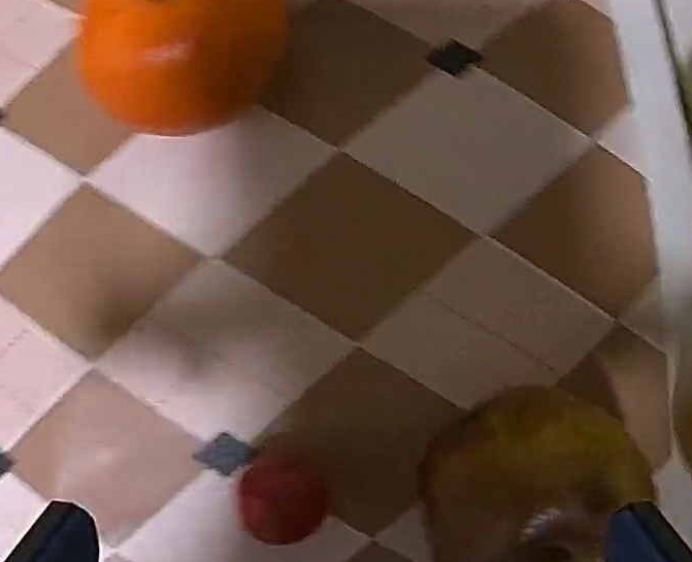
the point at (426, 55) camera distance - 198 mm
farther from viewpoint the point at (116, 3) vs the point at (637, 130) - The point at (637, 130)
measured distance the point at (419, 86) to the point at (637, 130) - 77 mm
